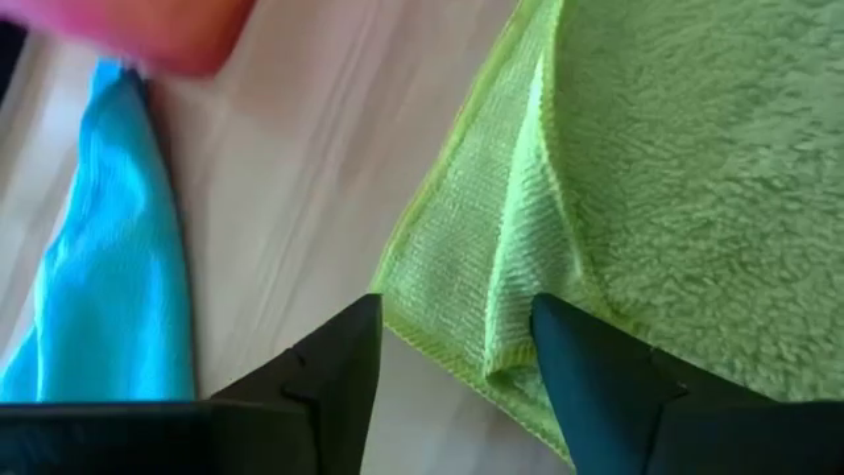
<question>How far ahead along the tool axis is the blue towel at (103, 351) from the TCP? Round it.</question>
<answer>0.05 metres</answer>
<question>Does the green cloth at (631, 191) lie left or right of the jaws?</question>
<answer>right</answer>
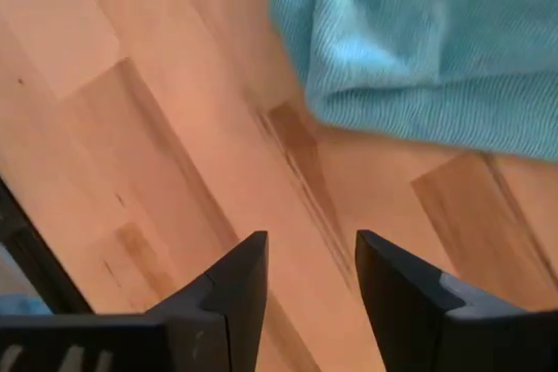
<question>How far ahead along the tool axis is the blue towel at (476, 73) from the TCP? Round it.</question>
<answer>0.06 metres</answer>
<question>Does the blue towel at (476, 73) lie left or right of the jaws?</question>
<answer>right</answer>
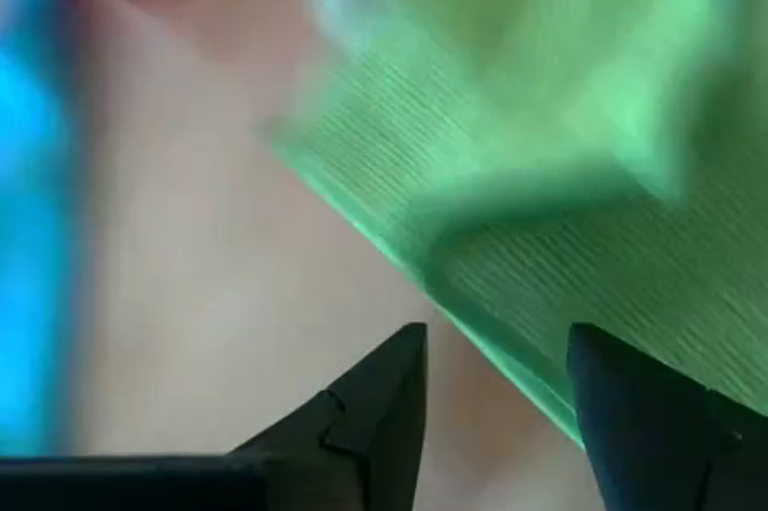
<question>How far ahead along the tool axis is the green cloth at (641, 146) from the TCP? Round it.</question>
<answer>0.03 metres</answer>
<question>Does the green cloth at (641, 146) lie left or right of the jaws?</question>
<answer>right</answer>
